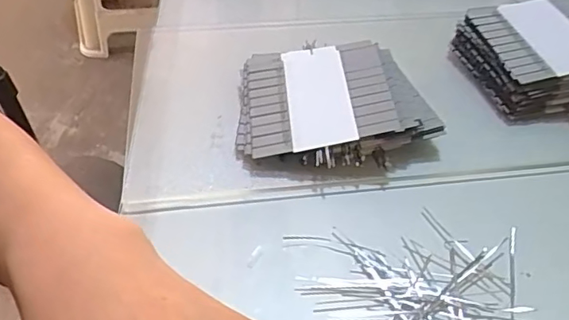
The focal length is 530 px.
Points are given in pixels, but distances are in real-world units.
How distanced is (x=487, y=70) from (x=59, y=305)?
0.277 m

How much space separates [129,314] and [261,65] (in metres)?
0.198

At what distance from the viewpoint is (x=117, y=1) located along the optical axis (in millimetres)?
1960

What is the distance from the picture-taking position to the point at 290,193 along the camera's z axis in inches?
10.87

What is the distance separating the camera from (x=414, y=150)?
0.979 ft

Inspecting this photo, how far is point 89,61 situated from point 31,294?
1.659m

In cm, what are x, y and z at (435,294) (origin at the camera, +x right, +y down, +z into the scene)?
(6.6, 5.9, 23.4)

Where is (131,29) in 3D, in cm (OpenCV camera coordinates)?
(-46.7, -39.6, 162.1)

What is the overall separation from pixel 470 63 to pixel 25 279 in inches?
11.23

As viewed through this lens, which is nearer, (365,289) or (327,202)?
(365,289)

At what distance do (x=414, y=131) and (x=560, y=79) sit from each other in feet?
0.327

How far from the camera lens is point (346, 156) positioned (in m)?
0.283

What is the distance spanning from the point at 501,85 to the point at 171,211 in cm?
20.8

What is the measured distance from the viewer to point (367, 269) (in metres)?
0.244

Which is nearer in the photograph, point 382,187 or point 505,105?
point 382,187

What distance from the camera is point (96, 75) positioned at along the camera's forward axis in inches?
65.89

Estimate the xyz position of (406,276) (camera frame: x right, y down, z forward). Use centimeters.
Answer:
(5.5, 5.3, 24.1)

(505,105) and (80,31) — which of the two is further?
(80,31)

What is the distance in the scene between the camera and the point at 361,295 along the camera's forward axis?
0.769 ft

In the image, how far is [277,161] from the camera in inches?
11.17

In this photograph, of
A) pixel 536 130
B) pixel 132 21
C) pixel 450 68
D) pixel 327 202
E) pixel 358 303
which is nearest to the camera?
pixel 358 303

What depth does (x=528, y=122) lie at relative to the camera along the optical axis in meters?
0.317

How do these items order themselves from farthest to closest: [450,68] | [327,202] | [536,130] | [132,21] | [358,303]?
[132,21]
[450,68]
[536,130]
[327,202]
[358,303]
